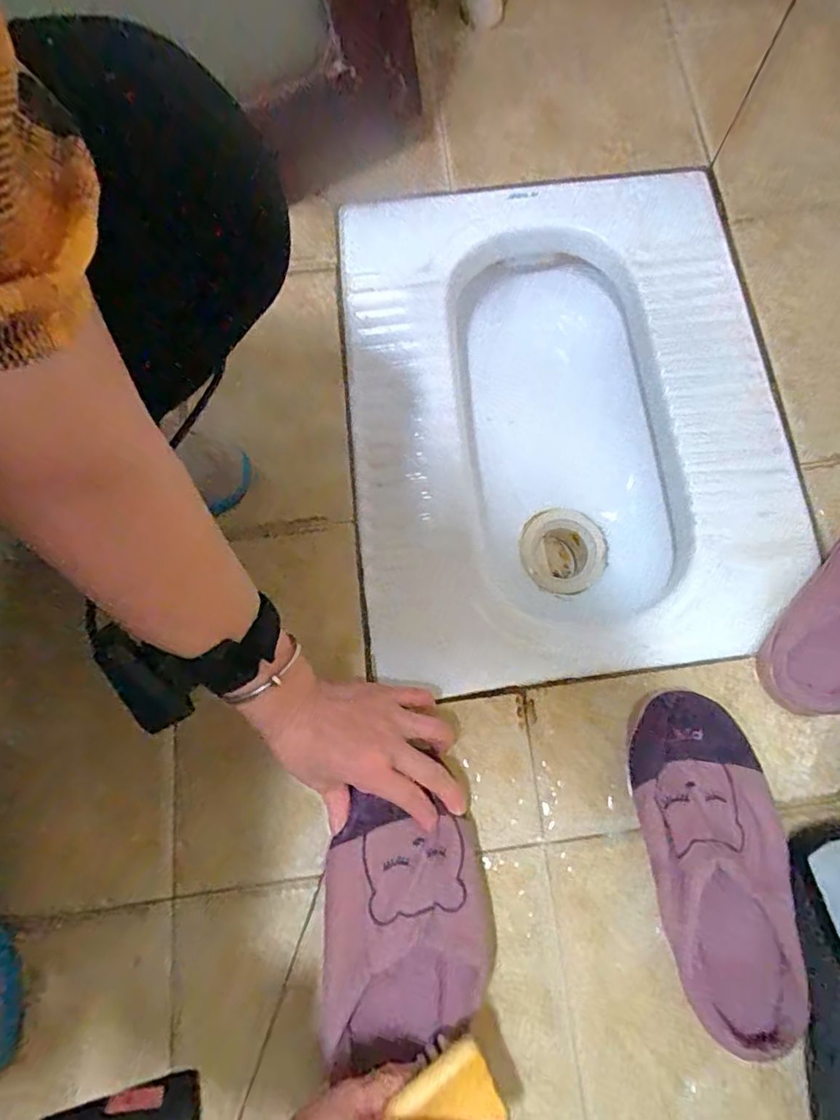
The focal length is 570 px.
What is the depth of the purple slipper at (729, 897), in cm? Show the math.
Opposite edges: (679, 690), (767, 1061)
Real span across the line of sight ≈ 28.9 cm
Span in the image = √((767 - 679)² + (1061 - 690)²) = 381 px
Distance from the camera = focal length · real span / span in the image = 570 · 28.9 / 381 = 43.2 cm
